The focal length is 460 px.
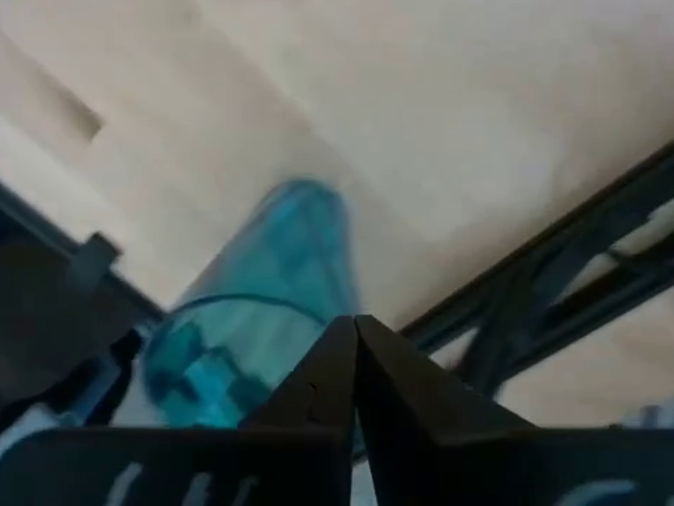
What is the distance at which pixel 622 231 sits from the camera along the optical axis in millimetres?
273

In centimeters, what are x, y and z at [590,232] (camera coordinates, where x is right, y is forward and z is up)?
(14.9, 27.7, 1.2)

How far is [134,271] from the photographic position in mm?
328

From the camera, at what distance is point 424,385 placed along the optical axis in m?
0.070

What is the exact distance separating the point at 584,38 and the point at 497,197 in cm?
9.4

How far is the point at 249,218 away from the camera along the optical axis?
298 millimetres

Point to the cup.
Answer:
(256, 309)

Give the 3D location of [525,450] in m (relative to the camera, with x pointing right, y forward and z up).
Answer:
(0.015, 0.036, -0.015)

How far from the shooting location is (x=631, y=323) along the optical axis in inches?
12.40

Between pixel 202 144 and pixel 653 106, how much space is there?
0.852 feet

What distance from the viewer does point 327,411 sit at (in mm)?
61

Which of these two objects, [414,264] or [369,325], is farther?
[414,264]

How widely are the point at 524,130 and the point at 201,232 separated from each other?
214 millimetres

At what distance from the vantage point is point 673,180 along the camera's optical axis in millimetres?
259

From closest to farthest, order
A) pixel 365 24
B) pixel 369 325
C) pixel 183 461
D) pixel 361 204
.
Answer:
pixel 183 461, pixel 369 325, pixel 365 24, pixel 361 204

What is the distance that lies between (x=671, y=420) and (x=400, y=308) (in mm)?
233

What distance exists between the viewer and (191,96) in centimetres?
26.6

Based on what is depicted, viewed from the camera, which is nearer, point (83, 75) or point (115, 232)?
point (83, 75)
